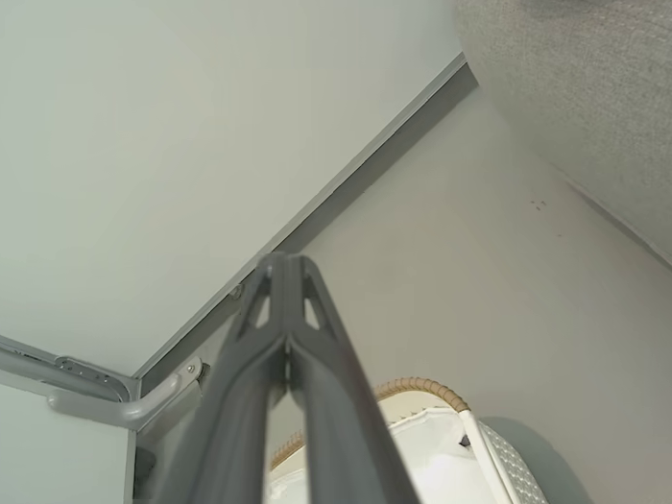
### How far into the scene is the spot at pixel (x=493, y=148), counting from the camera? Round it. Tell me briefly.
Roughly 28 inches.

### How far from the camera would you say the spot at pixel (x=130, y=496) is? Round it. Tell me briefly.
Its depth is about 31 inches.

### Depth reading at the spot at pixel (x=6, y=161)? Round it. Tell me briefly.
The camera is 25 inches from the spot at pixel (x=6, y=161).

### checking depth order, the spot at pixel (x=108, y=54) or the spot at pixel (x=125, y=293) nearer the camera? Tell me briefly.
That would be the spot at pixel (x=108, y=54).

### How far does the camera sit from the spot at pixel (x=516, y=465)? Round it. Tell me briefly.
The spot at pixel (x=516, y=465) sits about 16 inches away.

